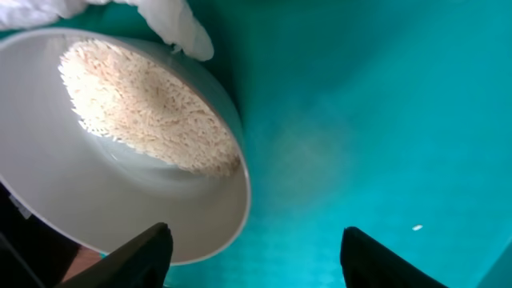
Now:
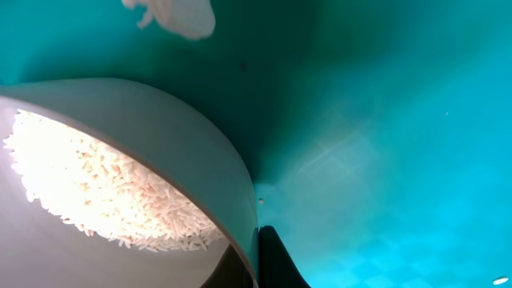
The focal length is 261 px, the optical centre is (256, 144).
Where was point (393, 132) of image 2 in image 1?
[333, 117]
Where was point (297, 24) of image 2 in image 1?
[268, 47]
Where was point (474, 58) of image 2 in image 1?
[377, 70]
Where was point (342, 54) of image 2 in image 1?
[297, 66]
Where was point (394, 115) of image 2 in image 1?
[333, 106]
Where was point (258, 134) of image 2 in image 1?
[244, 119]
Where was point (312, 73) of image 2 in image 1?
[279, 78]
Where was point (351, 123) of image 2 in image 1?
[306, 111]
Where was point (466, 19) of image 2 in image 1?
[368, 47]
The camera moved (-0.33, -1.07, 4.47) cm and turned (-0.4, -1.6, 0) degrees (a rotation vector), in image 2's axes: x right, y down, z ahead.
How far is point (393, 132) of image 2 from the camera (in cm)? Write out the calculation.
Match in image 1: (333, 117)
Lens distortion: small
Without the rotation = (333, 117) rotated by (0.4, 1.6, 0) degrees = (341, 115)
Parallax in x = 341 - 393 = -52 px
Pixels from centre = 341 - 256 = 85 px
Depth = (focal length * move right - pixels from centre * move ahead) / parallax = (261 * (-0.33) - 85 * 4.47) / (-52) = (-86.13 - 379.95) / (-52) = -466.08 / (-52) = 9.0 cm
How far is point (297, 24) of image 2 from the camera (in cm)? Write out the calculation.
Match in image 1: (268, 47)
Lens distortion: small
Without the rotation = (268, 47) rotated by (0.4, 1.6, 0) degrees = (275, 45)
Parallax in x = 275 - 297 = -22 px
Pixels from centre = 275 - 256 = 19 px
Depth = (focal length * move right - pixels from centre * move ahead) / parallax = (261 * (-0.33) - 19 * 4.47) / (-22) = (-86.13 - 84.93) / (-22) = -171.06 / (-22) = 7.8 cm
